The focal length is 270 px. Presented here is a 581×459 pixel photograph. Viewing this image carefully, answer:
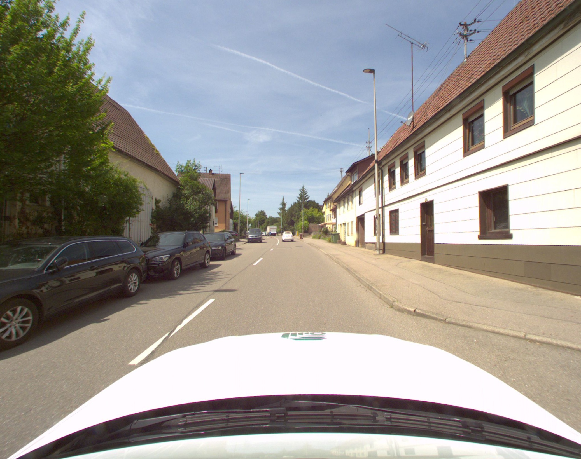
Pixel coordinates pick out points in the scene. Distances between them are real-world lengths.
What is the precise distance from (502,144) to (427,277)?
3800 mm

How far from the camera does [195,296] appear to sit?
6399 millimetres

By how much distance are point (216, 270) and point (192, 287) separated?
3.04 m

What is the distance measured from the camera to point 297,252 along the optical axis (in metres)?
18.8

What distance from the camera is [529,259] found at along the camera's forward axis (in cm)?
583

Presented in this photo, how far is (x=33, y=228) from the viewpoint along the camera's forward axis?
9778 millimetres

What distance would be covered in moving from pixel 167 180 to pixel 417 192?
17130 millimetres

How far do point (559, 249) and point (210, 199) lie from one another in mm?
20465

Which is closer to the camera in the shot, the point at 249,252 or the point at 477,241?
the point at 477,241

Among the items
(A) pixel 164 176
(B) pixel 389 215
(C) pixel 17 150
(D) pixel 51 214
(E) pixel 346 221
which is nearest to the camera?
(C) pixel 17 150

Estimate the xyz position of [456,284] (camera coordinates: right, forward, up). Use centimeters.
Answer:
(397, 634, -130)

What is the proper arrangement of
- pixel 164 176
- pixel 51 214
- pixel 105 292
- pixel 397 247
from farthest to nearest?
pixel 164 176 > pixel 397 247 > pixel 51 214 > pixel 105 292

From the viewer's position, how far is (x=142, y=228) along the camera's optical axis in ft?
55.1

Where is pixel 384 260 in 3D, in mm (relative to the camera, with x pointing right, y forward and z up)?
(3996, 11397, -1312)

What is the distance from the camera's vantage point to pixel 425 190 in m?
10.3

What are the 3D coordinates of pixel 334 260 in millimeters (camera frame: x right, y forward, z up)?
(2233, 13699, -1540)

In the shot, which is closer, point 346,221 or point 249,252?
point 249,252

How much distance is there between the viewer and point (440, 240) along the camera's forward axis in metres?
9.27

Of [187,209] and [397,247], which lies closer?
[397,247]

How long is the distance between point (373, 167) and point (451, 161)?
7026 millimetres

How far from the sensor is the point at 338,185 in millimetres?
50190

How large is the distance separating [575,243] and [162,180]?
68.8 ft

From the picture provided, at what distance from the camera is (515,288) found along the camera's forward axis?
5581 millimetres
